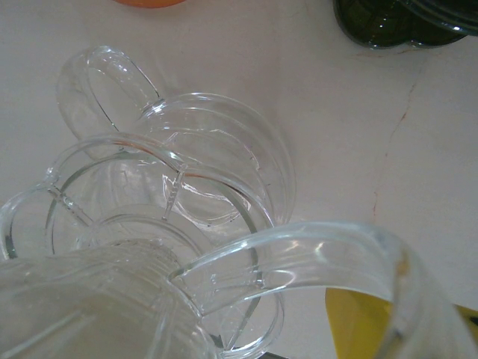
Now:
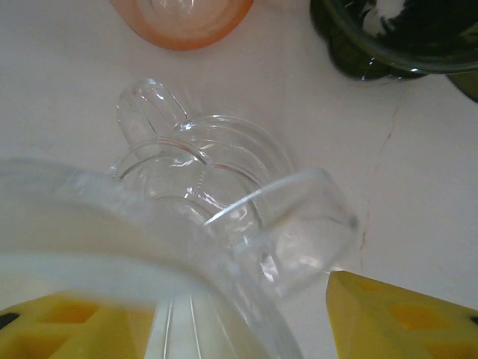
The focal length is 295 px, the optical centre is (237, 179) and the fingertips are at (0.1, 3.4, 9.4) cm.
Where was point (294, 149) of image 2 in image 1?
[292, 135]
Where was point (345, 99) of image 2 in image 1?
[352, 72]
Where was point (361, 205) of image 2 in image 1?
[368, 197]
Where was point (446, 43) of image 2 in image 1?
out of view
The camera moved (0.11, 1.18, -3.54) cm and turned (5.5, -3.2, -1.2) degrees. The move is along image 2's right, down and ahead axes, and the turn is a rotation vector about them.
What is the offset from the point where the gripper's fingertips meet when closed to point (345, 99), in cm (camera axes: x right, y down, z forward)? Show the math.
Same point in image 1: (352, 72)
Lens distortion: small
Without the rotation = (352, 72) rotated by (-5.5, 3.2, 1.2) degrees = (370, 104)
Disparity in x = 370 − 345 = 25 px
Pixels from centre = 370 − 237 = 133 px
Depth = (focal length × move right − pixels from centre × move ahead) / disparity = (295 × 0.11 − 133 × (-3.54)) / 25 = (32.45 − (-470.82)) / 25 = 503.27 / 25 = 20.1 cm
Right of the camera = (x − centre x) × depth / focal length = (345 − 237) × 20.1 / 295 = 7.4 cm
Down from the camera = (y − centre y) × depth / focal length = (99 − 179) × 20.1 / 295 = -5.5 cm
Offset = (right, down, depth) − fingertips = (7.4, -5.5, 20.1) − (0.1, 3.4, 9.4) = (7.3, -8.9, 10.7) cm
Would the fingertips close on that exact spot? no
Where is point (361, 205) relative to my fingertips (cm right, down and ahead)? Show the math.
Same point in image 1: (368, 197)
Lens distortion: small
Without the rotation = (368, 197) rotated by (-5.5, 3.2, 1.2) degrees = (389, 230)
Disparity in x = 389 − 361 = 28 px
Pixels from centre = 389 − 237 = 152 px
Depth = (focal length × move right − pixels from centre × move ahead) / disparity = (295 × 0.11 − 152 × (-3.54)) / 28 = (32.45 − (-538.08)) / 28 = 570.53 / 28 = 20.4 cm
Right of the camera = (x − centre x) × depth / focal length = (361 − 237) × 20.4 / 295 = 8.6 cm
Down from the camera = (y − centre y) × depth / focal length = (205 − 179) × 20.4 / 295 = 1.8 cm
Offset = (right, down, depth) − fingertips = (8.6, 1.8, 20.4) − (0.1, 3.4, 9.4) = (8.5, -1.6, 11.0) cm
Would the fingertips close on that exact spot? no
